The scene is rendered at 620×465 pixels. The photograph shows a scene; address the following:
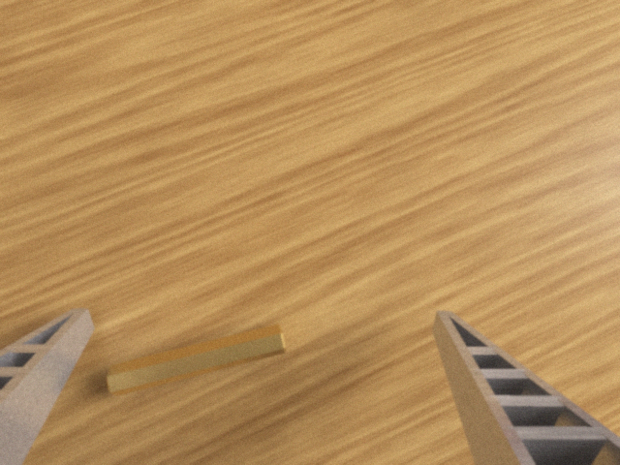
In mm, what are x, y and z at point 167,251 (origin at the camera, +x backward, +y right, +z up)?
(-110, -40, -5)

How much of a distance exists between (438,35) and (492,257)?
70 millimetres

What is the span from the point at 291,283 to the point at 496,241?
0.063 metres

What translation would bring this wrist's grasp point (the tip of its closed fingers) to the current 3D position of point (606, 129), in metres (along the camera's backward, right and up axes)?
(-0.021, 0.106, 0.056)

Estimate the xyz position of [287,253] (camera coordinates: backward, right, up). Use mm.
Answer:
(-113, -7, -6)

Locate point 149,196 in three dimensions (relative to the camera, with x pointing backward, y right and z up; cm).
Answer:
(-11.0, -4.5, 1.0)

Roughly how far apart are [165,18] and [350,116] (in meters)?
0.061

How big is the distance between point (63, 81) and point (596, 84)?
161mm

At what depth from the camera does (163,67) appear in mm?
114

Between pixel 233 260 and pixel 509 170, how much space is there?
0.087 meters

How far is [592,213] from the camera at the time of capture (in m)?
0.122

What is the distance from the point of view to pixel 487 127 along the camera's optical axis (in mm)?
121

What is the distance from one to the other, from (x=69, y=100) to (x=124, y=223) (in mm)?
38

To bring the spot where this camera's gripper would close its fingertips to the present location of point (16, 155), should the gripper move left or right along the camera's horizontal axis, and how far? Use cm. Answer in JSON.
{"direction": "left", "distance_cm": 6.8}

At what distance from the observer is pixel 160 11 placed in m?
0.115

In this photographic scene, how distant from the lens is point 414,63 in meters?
0.121

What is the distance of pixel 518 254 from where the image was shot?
11.9cm

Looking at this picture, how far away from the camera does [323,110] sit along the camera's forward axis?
0.117 m

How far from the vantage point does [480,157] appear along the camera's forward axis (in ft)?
0.395

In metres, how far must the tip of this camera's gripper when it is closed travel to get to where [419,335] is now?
0.046

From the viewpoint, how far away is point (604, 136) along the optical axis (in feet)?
0.410
